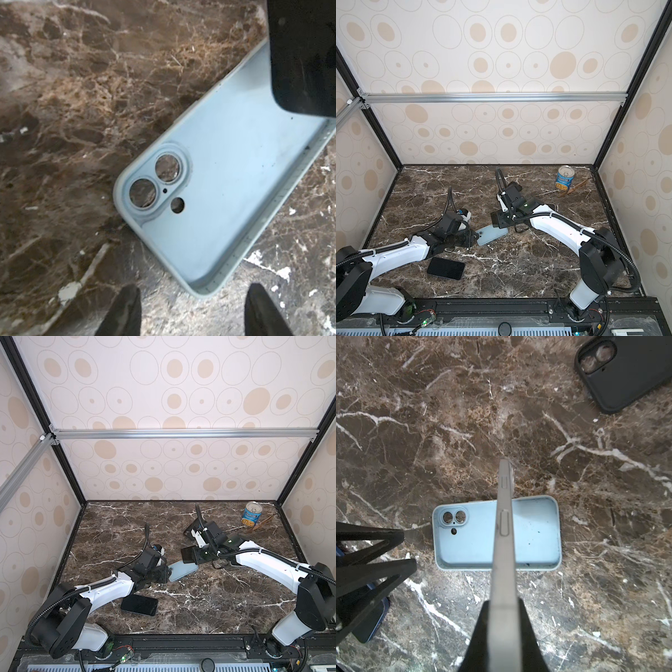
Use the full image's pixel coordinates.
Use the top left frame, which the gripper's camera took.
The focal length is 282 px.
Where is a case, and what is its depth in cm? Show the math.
Position in the image: (228, 194)
Endpoints: (180, 116), (273, 215)
Size in the image = sqrt((273 - 180)^2 + (215 - 116)^2) = 136 px
Physical size ≈ 7.8 cm
Depth = focal length * physical size / size in the image = 282 * 7.8 / 136 = 16.2 cm
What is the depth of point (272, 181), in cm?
17.3
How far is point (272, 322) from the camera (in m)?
0.075
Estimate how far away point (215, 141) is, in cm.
16.1
